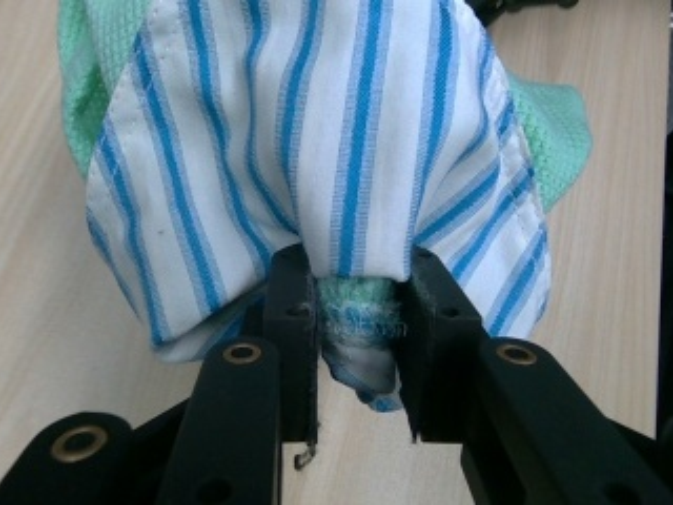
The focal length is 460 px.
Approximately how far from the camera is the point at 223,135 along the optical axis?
0.092 metres

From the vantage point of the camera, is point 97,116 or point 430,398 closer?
point 430,398

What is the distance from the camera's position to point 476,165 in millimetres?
95

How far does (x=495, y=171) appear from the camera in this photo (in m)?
0.098

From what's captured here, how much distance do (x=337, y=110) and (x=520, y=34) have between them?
22.2 cm

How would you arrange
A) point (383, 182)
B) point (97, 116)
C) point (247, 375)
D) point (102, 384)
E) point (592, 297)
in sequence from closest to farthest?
point (247, 375)
point (383, 182)
point (97, 116)
point (102, 384)
point (592, 297)

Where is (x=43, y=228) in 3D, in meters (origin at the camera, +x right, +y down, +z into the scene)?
(-0.125, -0.010, 0.186)

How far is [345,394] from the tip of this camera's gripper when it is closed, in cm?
9.3

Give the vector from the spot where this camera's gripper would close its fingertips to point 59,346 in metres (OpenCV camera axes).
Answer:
(-0.114, 0.030, 0.062)

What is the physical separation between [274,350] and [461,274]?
4.9cm

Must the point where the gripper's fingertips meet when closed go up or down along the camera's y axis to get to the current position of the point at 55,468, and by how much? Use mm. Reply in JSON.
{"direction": "down", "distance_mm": 18}

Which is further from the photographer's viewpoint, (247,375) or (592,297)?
(592,297)

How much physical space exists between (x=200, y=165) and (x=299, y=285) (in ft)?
0.110

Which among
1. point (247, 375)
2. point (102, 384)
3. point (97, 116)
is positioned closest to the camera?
point (247, 375)

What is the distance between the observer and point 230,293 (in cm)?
9.4

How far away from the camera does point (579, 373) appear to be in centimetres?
21.2

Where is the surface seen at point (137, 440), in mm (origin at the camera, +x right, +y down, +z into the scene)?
(-27, 26, 60)

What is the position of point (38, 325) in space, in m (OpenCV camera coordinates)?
(-0.120, 0.029, 0.176)

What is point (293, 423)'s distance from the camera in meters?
0.078

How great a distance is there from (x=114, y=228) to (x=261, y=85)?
0.138 feet

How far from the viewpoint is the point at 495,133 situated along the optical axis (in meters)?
0.096

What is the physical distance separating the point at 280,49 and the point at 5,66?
0.627ft

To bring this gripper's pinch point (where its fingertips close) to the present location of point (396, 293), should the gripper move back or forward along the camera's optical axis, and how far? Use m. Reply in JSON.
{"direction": "back", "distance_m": 0.023}

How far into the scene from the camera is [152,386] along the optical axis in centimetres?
17.9

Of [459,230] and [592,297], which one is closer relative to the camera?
[459,230]

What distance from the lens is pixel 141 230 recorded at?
0.300 ft

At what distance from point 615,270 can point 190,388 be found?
205 mm
